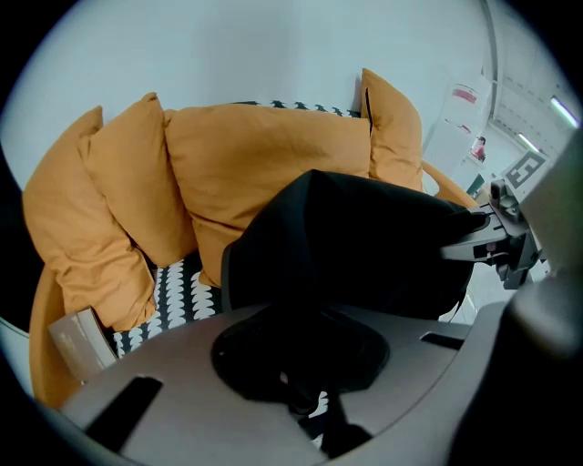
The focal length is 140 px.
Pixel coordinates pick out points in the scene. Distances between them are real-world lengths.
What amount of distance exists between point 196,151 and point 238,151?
7.2cm

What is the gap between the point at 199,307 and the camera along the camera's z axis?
8.25 inches

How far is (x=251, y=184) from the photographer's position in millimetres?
221

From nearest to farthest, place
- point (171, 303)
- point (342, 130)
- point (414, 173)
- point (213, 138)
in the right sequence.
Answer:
point (213, 138) < point (171, 303) < point (342, 130) < point (414, 173)

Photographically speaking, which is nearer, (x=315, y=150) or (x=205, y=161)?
(x=205, y=161)

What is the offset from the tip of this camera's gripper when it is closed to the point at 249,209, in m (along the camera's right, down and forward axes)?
(-0.082, -0.092, 0.119)

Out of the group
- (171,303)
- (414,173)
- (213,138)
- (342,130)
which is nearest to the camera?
(213,138)

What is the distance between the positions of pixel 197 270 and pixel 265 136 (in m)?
0.304

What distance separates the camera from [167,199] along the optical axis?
0.663 feet

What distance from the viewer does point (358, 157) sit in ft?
0.993

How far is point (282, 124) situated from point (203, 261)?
0.306m

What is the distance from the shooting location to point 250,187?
0.222 m

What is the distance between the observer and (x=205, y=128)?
0.171 meters

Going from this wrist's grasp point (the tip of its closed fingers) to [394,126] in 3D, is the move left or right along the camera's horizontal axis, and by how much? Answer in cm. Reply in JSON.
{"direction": "right", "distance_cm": 31.5}

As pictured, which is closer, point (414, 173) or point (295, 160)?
point (295, 160)

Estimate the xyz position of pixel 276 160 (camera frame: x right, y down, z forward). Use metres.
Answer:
(-0.027, -0.125, 0.222)

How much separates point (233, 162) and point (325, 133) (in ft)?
0.638

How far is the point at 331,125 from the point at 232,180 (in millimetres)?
243

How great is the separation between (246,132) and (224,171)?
0.245 ft

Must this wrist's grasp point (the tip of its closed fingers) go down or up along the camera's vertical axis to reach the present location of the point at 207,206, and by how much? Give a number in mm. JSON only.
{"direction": "up", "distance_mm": 99}

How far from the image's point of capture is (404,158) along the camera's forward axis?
34.6cm

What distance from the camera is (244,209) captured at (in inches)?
8.94

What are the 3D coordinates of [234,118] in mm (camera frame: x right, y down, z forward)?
(-96, -191, 181)

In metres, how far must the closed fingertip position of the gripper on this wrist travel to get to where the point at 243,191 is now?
0.187

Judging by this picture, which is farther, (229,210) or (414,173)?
(414,173)

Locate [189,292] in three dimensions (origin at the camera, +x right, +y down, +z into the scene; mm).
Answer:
(-208, 124, 228)

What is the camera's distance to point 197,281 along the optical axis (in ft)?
0.806
